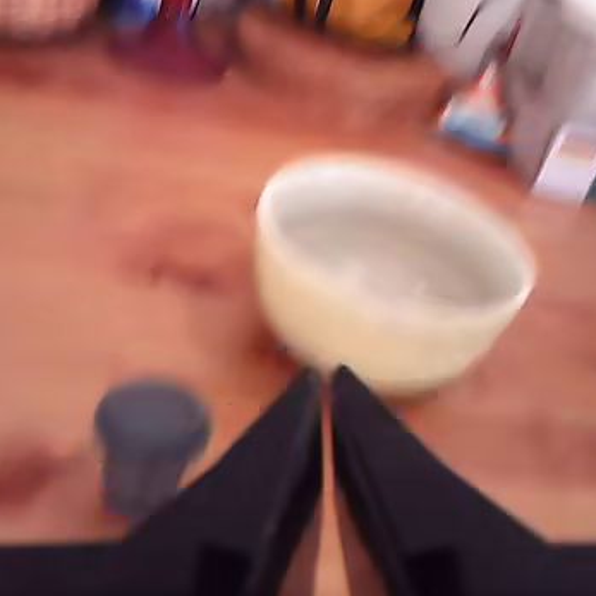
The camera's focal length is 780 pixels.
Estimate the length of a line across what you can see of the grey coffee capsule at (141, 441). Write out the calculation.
Actual span ~ 4.4 cm
Opposite edges: (103, 496), (180, 386)
Apparent span = sqrt((180 - 103)**2 + (496 - 386)**2) = 134 px
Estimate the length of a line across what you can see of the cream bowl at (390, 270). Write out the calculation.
Actual span ~ 10.8 cm
Opposite edges: (257, 219), (505, 328)
Apparent span = sqrt((505 - 257)**2 + (328 - 219)**2) = 271 px
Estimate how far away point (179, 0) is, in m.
0.581
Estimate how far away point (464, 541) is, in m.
0.077
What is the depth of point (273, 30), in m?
0.631
